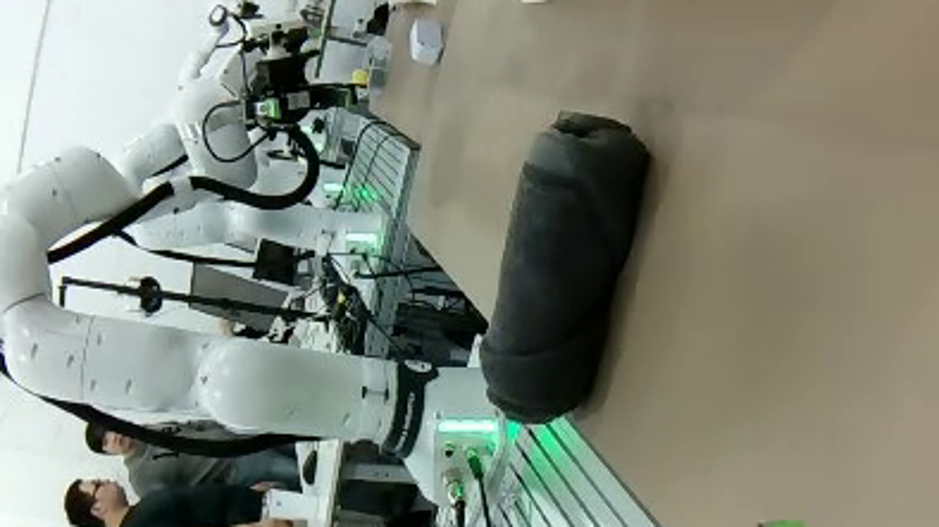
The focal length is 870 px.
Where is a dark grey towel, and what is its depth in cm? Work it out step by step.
Position in the image: (587, 165)
Opposite edges: (528, 420), (596, 118)
Apparent span = √((596 - 528)² + (420 - 118)²) = 310 px
Physical span ≈ 20.5 cm
Depth = focal length × physical span / apparent span = 870 × 20.5 / 310 = 57.5 cm
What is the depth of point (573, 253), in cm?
55.0
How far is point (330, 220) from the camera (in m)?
2.145
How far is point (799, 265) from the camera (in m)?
0.408
